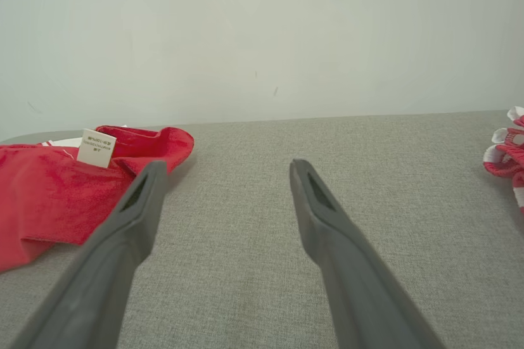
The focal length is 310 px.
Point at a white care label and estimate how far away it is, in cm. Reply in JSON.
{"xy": [98, 144], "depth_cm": 26.7}
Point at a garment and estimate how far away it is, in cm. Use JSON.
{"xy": [7, 199], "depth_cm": 28.1}
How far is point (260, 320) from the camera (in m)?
0.188
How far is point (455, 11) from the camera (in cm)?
44.8
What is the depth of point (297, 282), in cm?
20.3
